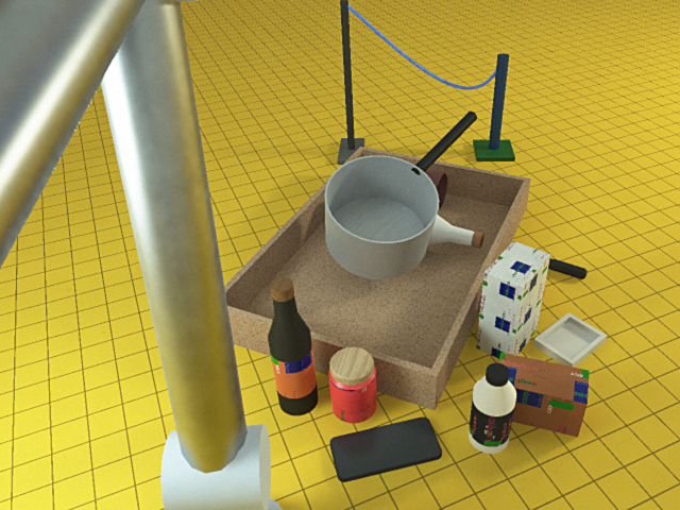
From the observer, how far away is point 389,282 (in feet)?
3.808

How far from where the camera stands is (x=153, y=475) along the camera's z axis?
0.865 meters

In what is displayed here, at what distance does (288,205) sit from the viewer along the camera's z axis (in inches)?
55.09

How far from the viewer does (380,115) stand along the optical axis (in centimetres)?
175.6

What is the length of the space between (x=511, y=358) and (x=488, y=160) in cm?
73.6

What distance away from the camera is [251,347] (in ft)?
3.419

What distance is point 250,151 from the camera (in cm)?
161.8

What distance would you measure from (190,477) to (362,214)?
2.199ft

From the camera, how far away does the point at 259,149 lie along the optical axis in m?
1.625

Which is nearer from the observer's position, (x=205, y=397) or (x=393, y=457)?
(x=205, y=397)

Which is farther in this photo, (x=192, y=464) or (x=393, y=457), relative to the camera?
(x=393, y=457)

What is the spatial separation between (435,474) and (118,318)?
628 mm

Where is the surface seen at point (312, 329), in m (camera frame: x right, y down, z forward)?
(-0.046, 0.129, 1.070)

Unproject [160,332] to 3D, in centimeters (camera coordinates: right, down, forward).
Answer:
(-16.1, 6.9, 56.8)

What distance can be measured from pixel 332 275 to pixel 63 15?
857mm

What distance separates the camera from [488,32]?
2295mm

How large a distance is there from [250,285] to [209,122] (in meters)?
0.804

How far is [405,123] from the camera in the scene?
5.594 feet

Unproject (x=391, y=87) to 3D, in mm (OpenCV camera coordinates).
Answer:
(160, -519, 1913)

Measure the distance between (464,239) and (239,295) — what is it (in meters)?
0.437
